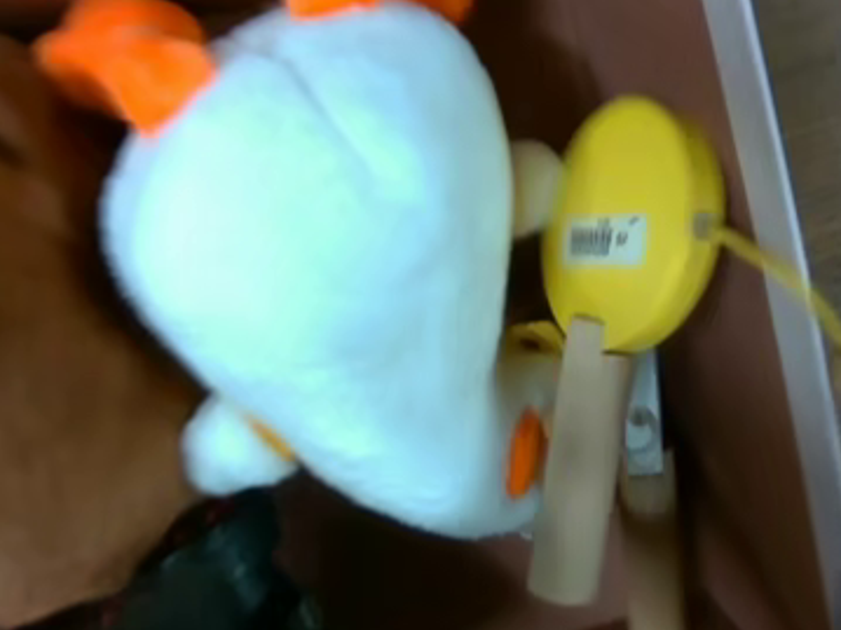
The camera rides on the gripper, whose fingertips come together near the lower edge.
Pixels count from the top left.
In the wrist view, the vertical jog that puts the tool tip in line with the white plush at <308, 209> is 0.037 metres up.
